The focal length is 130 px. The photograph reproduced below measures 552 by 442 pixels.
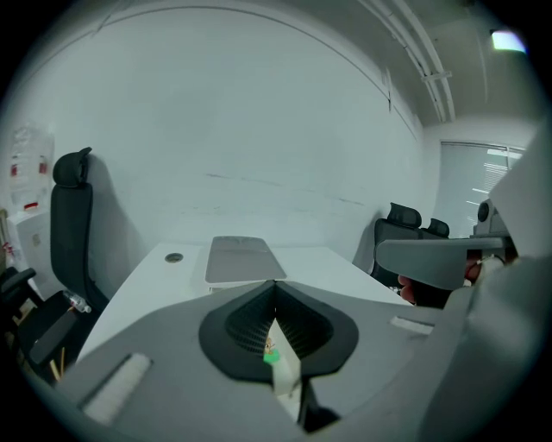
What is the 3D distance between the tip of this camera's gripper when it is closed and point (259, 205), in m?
0.494

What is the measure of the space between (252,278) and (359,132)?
3.308ft

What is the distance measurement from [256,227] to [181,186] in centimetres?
36.8

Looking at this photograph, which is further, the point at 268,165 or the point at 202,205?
the point at 268,165

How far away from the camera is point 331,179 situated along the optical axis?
0.687m

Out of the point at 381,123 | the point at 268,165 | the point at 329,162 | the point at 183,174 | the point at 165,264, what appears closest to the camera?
the point at 165,264

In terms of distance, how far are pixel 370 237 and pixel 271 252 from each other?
3.382 ft

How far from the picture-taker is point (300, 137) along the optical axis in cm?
56.1

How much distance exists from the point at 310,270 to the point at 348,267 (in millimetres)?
216

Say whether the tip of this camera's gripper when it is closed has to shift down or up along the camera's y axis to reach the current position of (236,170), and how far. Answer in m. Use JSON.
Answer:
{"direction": "up", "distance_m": 0.255}

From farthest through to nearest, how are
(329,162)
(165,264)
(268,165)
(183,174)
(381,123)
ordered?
1. (381,123)
2. (329,162)
3. (268,165)
4. (183,174)
5. (165,264)

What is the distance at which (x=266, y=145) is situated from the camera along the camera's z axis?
521 millimetres

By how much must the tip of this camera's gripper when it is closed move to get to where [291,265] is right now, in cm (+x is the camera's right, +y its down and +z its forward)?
(5.7, 14.1, 41.4)

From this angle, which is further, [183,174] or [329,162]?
[329,162]

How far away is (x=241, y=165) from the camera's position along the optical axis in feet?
1.670

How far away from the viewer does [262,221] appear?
610 millimetres

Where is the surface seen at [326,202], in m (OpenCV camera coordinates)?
(0.287, -0.096, 0.715)

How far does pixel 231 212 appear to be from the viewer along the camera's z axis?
547 millimetres

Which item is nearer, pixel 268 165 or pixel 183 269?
pixel 183 269

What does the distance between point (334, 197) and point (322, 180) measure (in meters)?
0.136

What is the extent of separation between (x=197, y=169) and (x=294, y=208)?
0.471 metres

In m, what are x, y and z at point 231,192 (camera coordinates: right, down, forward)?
(-0.188, -0.110, 0.525)

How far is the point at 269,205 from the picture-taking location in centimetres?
60.1

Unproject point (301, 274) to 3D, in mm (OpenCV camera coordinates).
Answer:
(97, 213, 474)

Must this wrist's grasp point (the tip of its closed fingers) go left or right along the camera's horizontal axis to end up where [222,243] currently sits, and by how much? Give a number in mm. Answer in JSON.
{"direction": "left", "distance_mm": 189}

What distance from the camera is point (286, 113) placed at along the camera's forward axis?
0.505 metres

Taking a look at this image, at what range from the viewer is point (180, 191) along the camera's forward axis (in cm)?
44.7
